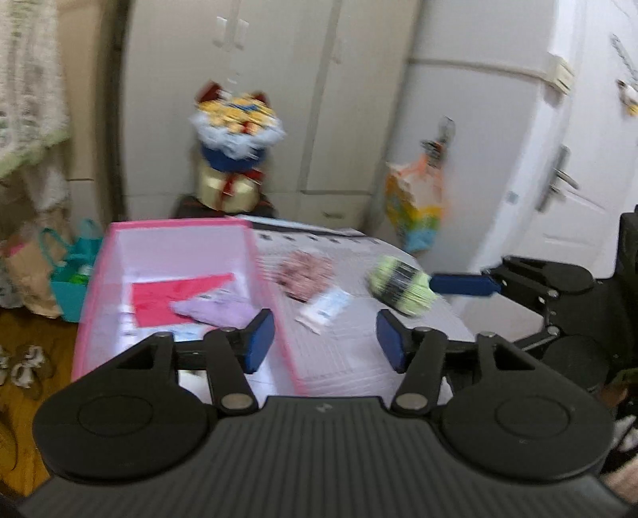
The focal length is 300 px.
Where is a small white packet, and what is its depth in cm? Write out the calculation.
Pixel: (325, 307)
Endpoints: (314, 299), (335, 318)
Apparent span = √((335 − 314)² + (318 − 299)²) = 28 px
Real span ≈ 4.6 cm
Depth = focal length × real span / apparent span = 300 × 4.6 / 28 = 49.3 cm
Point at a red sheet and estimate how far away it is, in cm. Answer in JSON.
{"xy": [176, 295], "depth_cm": 41.6}
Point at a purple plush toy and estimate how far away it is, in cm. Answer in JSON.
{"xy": [217, 311], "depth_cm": 35.9}
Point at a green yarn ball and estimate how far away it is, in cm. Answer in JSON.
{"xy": [401, 289], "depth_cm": 48.5}
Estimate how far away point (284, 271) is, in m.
0.49
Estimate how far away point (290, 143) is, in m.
1.09
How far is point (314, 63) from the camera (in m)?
0.94
